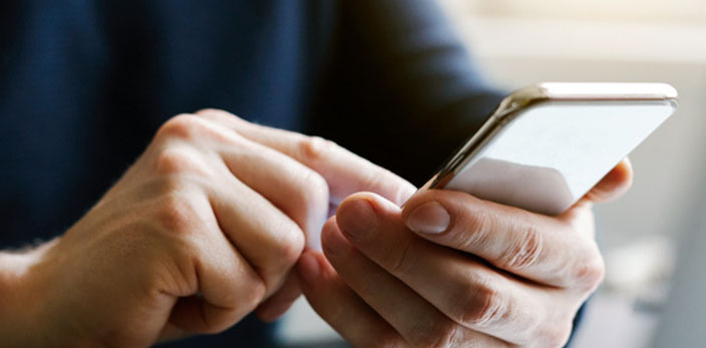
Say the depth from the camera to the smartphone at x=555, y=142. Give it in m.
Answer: 0.348 metres
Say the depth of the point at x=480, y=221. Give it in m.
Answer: 0.369 metres
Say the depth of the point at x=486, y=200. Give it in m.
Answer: 0.381 metres
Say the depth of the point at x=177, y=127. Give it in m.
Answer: 0.423 metres
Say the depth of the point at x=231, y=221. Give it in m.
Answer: 0.394 metres
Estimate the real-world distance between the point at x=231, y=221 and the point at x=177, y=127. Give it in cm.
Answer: 5.5 centimetres
